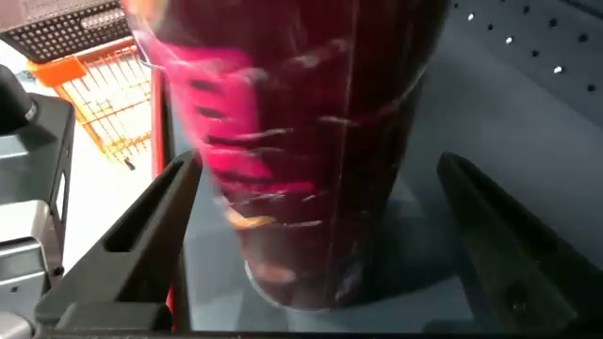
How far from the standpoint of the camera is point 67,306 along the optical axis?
0.205 feet

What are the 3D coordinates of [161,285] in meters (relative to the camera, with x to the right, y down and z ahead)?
(-0.039, 0.033, 0.086)

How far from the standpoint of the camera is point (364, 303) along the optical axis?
163mm

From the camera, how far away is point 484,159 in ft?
0.725

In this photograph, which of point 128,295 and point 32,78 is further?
point 32,78

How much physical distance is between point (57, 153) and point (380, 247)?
40.2 cm

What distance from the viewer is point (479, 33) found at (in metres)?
0.299

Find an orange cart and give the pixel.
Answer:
(104, 104)

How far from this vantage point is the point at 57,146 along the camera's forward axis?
38.4 cm

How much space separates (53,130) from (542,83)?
0.537m

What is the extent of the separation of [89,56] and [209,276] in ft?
1.962

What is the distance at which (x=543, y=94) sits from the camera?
0.831 feet

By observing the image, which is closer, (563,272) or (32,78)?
(563,272)

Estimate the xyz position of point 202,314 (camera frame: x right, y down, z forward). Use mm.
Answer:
(-52, 77, 162)

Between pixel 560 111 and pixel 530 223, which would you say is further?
pixel 560 111

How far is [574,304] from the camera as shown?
0.208 feet

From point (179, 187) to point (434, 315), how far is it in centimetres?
14.1

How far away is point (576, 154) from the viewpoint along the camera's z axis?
215 mm
